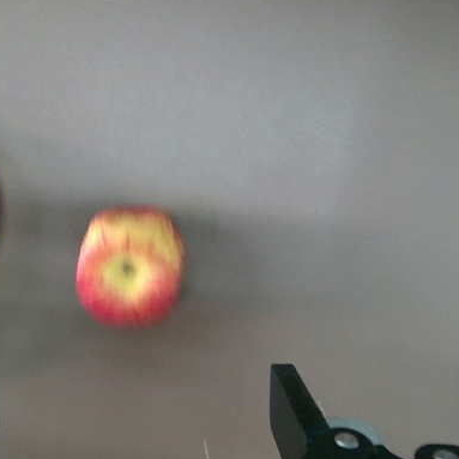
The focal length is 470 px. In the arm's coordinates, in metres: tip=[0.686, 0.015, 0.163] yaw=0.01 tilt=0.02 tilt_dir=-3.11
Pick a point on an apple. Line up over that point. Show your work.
Apple: at (131, 252)
Spot straight below the gripper: (153, 285)
Offset right in the picture: about -0.014 m
Offset up in the picture: about 0.020 m
Picture right, in the arm's axes = (cos(yaw), sin(yaw)) = (cos(0.01), sin(0.01)) = (1.000, 0.010)
Picture up, in the arm's axes = (-sin(yaw), cos(yaw)) = (-0.010, 1.000)
Move = offset right * picture right + offset up * picture up = -0.014 * (1.000, 0.010) + 0.020 * (-0.010, 1.000) = (-0.014, 0.020) m
Target = tip + move = (0.686, 0.015) + (-0.014, 0.020) = (0.672, 0.035) m
Distance to move = sqrt((-0.014)^2 + 0.020^2) = 0.024 m
Lined up before moving (within 0.02 m)? 0.024 >= 0.02, so no
